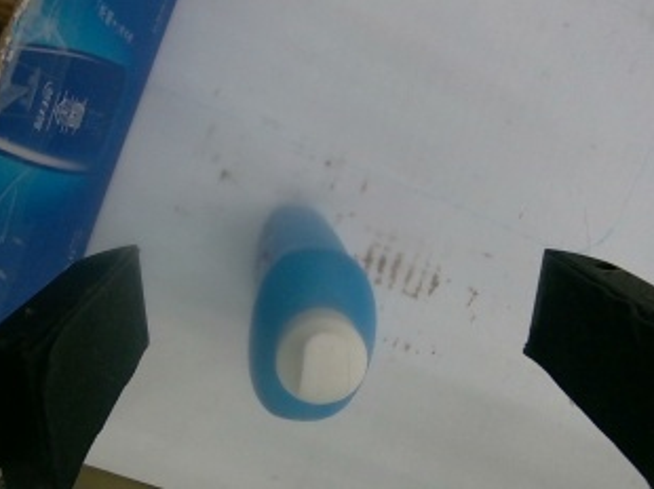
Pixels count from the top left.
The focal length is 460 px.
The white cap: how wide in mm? Roughly 31 millimetres
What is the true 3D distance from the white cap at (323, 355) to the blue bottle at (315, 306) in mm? Roughly 19 millimetres
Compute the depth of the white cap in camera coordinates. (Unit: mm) Roughly 157 millimetres
